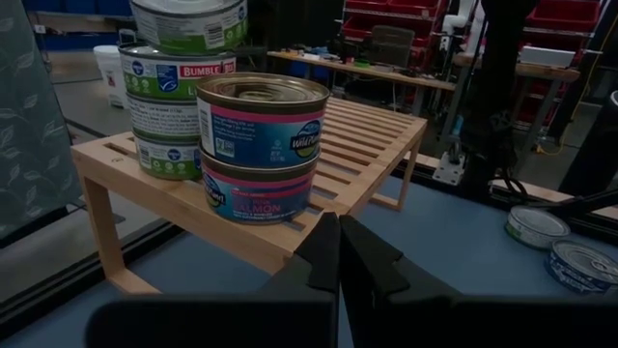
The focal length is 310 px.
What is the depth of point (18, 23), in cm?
125.9
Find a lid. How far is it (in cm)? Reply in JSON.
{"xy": [533, 217], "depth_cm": 52.7}
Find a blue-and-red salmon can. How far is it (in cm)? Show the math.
Location: (256, 196)
Opposite edges: (204, 183), (309, 192)
Size in pixels = √((309 − 204)² + (192 − 183)²) = 105 px
True size ≈ 7.1 cm
Depth = focal length × true size ÷ size in pixels = 310 × 7.1 ÷ 105 = 21.0 cm
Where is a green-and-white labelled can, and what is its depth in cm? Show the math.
Location: (198, 27)
Opposite edges: (137, 27), (247, 27)
Size in pixels = 247 − 137 = 110 px
True size ≈ 7.5 cm
Depth = focal length × true size ÷ size in pixels = 310 × 7.5 ÷ 110 = 21.1 cm
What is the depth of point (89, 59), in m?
4.268
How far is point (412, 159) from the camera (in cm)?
54.3
